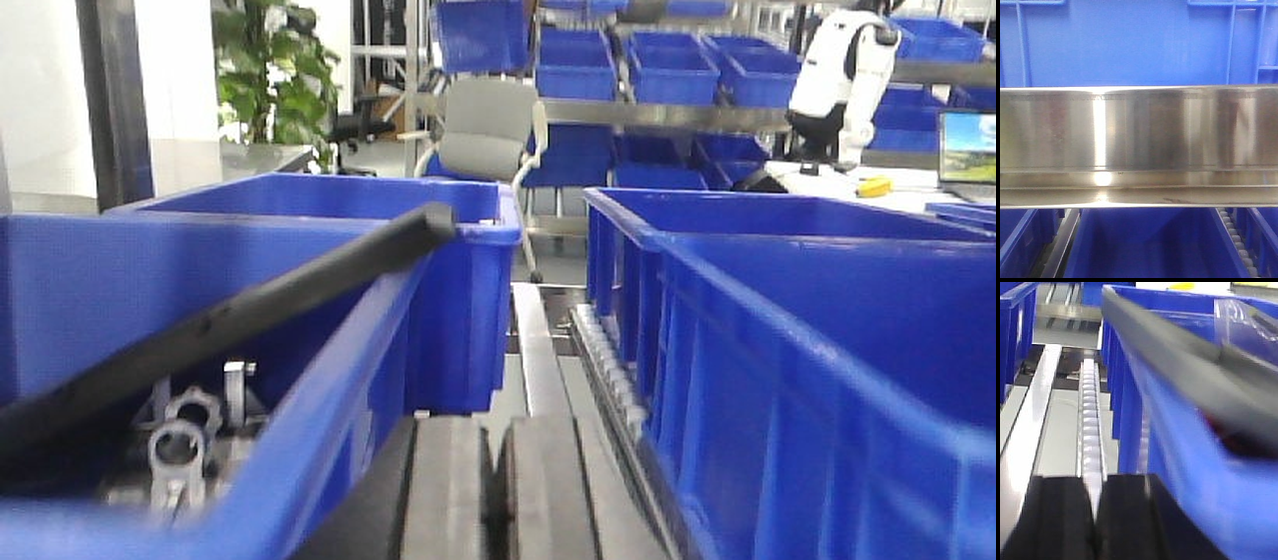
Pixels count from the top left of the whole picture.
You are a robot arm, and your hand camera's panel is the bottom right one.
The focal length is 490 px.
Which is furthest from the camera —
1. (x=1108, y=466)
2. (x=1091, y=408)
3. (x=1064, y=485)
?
(x=1091, y=408)

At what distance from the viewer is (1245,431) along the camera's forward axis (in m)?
0.25

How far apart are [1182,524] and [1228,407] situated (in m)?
0.16

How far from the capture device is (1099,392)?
0.82 metres

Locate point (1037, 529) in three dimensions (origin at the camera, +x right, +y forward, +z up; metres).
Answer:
(-0.020, 0.098, -0.021)

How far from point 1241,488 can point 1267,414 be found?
82mm

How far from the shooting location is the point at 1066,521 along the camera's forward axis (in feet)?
0.33

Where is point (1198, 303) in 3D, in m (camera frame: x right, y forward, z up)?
(0.105, 0.859, 0.208)

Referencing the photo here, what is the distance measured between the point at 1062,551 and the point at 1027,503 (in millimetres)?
21

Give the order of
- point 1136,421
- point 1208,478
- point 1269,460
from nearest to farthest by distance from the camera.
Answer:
point 1208,478, point 1269,460, point 1136,421

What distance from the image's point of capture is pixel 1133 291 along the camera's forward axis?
842 mm

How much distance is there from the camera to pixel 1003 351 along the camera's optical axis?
0.65m

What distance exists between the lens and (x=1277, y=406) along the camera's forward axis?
0.827ft

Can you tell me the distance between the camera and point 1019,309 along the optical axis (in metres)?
0.71

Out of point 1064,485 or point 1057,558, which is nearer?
point 1057,558

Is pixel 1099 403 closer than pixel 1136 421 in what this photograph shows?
No

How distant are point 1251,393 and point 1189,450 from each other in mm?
75

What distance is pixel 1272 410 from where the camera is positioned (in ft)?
0.82

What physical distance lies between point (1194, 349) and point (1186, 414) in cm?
6.2

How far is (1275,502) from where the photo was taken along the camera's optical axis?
0.18 meters

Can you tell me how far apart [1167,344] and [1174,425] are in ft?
0.27

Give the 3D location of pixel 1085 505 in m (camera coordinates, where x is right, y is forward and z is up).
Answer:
(-0.012, 0.106, -0.018)

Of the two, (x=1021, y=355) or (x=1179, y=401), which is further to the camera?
(x=1021, y=355)
